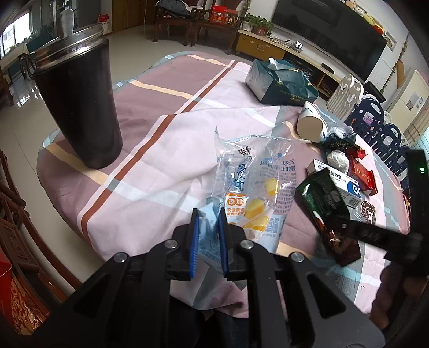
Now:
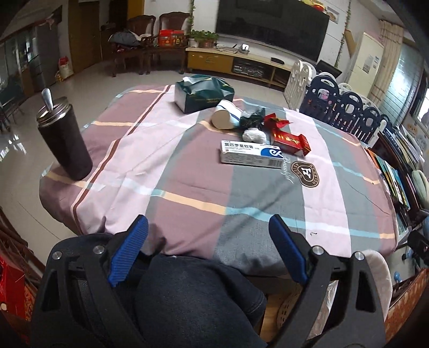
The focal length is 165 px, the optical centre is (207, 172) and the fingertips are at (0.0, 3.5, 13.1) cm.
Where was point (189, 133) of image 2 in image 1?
[275, 136]
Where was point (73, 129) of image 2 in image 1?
[98, 83]
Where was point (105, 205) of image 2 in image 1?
[142, 234]
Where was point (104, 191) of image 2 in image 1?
[141, 208]
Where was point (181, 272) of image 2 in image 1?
out of view
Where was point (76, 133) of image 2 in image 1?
[103, 90]
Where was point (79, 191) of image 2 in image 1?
[94, 190]
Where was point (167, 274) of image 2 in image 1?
out of view
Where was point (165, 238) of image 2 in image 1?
[242, 302]
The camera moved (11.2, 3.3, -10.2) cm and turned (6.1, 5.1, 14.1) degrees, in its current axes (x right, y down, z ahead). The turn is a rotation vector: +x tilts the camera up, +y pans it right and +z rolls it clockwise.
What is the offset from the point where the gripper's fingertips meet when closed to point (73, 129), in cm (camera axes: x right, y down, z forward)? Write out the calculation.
Match in image 1: (98, 83)
Lens distortion: too large to triangulate
Estimated depth: about 20.5 cm
Right of the camera: about -23.0 cm
Down from the camera: about -7.3 cm
Offset = (right, down, depth) - fingertips = (-23.0, -7.3, 20.5) - (0.0, 3.5, 13.1) = (-23.0, -10.8, 7.4) cm
Between the fingers? no
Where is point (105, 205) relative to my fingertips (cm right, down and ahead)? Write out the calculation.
Match in image 1: (142, 234)
Lens distortion: large, but it has little effect on this depth
Corrected for the turn = (142, 234) rotated by (-6.1, -5.1, -14.1) degrees = (142, 275)
Disparity in y = 275 - 205 = 70 px
Pixels from centre = 275 - 172 = 103 px
Depth = (focal length * move down - pixels from centre * move ahead) / disparity = (165 * 3.3 - 103 * (-10.2)) / 70 = (544.5 - (-1050.6)) / 70 = 1595.1 / 70 = 22.8 cm
Right of the camera: about -16.8 cm
Down from the camera: about 5.4 cm
Offset = (right, down, depth) - fingertips = (-16.8, 5.4, 22.8) - (0.0, 3.5, 13.1) = (-16.8, 1.9, 9.7) cm
Between the fingers? no
